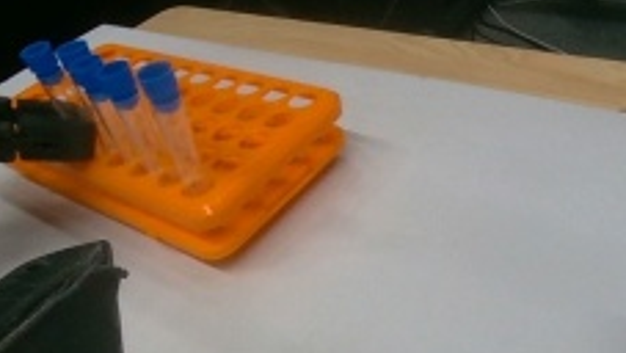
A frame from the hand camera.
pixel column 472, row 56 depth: 508 mm.
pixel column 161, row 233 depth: 343 mm.
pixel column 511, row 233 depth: 310 mm.
